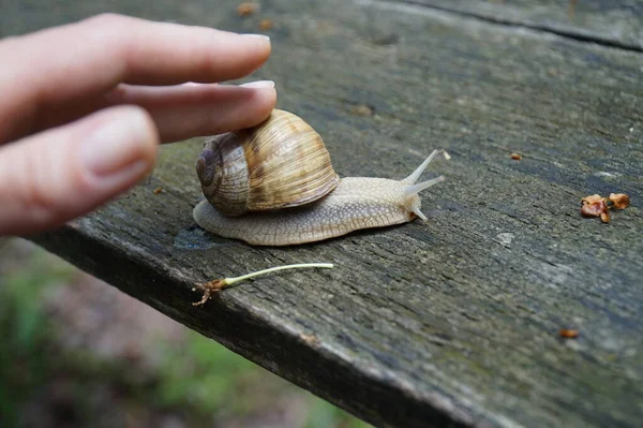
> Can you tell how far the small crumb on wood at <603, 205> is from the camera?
The distance from the camera to the small crumb on wood at <603, 205> is 0.245 m.
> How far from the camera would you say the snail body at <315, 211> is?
The snail body at <315, 211> appears at a camera distance of 0.266 m.
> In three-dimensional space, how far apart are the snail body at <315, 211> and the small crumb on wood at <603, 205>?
The segment joining the snail body at <315, 211> and the small crumb on wood at <603, 205> has a length of 0.080 m.
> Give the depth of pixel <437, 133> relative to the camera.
The estimated depth of pixel <437, 133> from the camera is 0.288 m.
